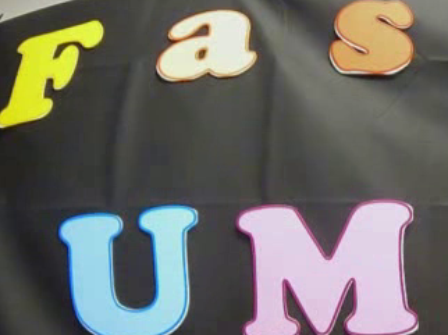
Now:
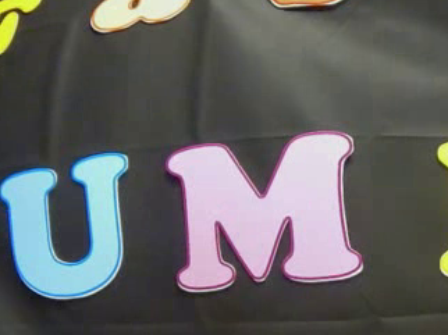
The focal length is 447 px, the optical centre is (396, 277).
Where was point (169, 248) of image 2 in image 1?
[236, 301]
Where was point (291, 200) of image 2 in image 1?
[355, 263]
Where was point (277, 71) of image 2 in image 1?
[341, 137]
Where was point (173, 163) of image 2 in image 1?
[243, 221]
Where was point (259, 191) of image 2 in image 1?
[326, 253]
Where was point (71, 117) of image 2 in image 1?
[138, 165]
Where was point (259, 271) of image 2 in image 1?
[323, 327]
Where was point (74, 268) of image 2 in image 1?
[137, 315]
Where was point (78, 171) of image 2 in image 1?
[146, 220]
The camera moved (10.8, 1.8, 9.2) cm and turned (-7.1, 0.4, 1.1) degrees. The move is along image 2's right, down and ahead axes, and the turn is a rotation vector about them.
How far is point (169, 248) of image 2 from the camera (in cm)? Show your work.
Same point in image 1: (236, 301)
Lens distortion: too large to triangulate
Depth ≈ 80.6 cm
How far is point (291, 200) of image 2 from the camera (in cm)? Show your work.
Same point in image 1: (355, 263)
Lens distortion: too large to triangulate
Depth ≈ 83.2 cm
